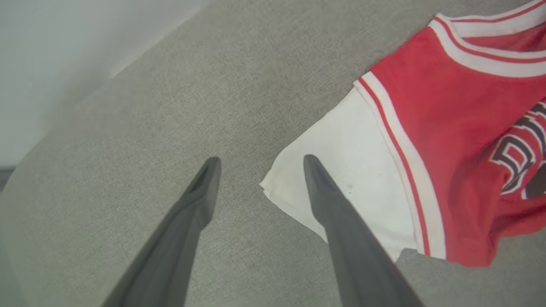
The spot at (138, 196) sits 22 cm from the camera.
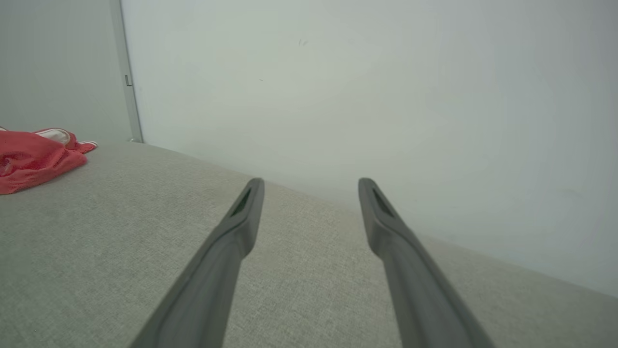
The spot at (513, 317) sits 22 cm from the camera.
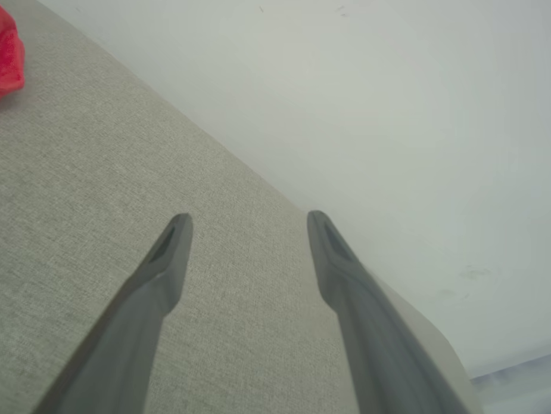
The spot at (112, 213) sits 22 cm from the camera.
